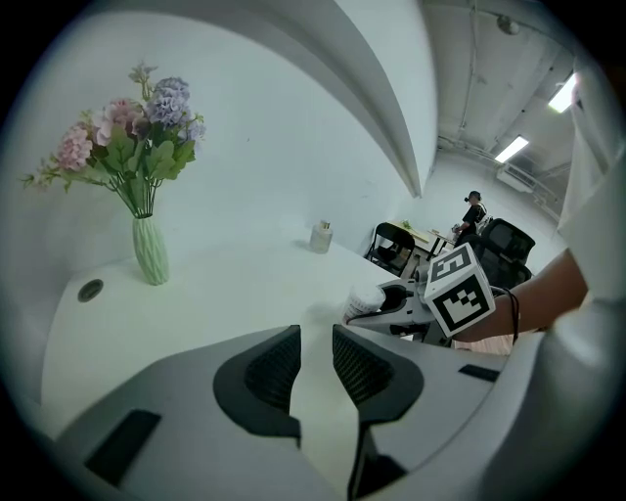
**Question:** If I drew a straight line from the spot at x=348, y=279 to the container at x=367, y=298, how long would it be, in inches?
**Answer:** The spot at x=348, y=279 and the container at x=367, y=298 are 6.9 in apart.

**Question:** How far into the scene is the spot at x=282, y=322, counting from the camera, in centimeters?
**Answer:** The range from the camera to the spot at x=282, y=322 is 22.6 cm.

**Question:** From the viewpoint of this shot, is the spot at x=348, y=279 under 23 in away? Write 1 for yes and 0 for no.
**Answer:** 1

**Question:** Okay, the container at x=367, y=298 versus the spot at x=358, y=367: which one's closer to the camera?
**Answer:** Of the container at x=367, y=298 and the spot at x=358, y=367, nearest the camera position is the spot at x=358, y=367.

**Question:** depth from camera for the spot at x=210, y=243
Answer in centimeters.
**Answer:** The z-distance from the camera to the spot at x=210, y=243 is 35.6 cm.

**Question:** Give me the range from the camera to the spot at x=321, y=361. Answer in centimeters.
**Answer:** Along the camera's viewing axis, the spot at x=321, y=361 is 18.3 cm out.

